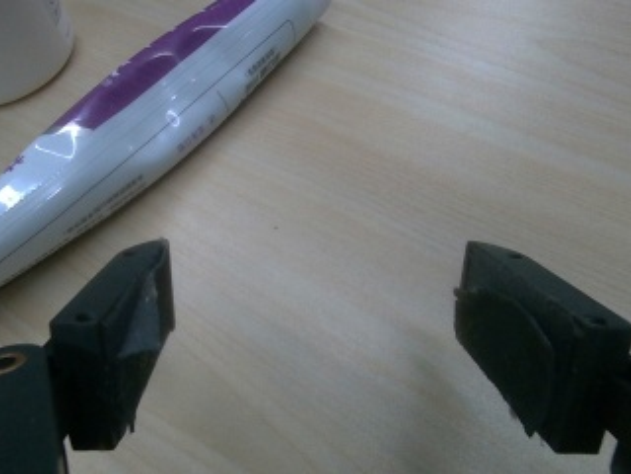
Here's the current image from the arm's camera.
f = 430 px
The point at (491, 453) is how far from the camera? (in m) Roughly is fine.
0.11 metres from the camera.

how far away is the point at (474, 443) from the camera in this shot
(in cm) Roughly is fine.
The point at (474, 443) sits about 11 centimetres away.

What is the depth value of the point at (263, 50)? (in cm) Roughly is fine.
Around 16 centimetres.

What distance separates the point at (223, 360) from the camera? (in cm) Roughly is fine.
Roughly 12 centimetres from the viewpoint.

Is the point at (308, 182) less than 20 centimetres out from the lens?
Yes.

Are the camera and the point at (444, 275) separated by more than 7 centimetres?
Yes.

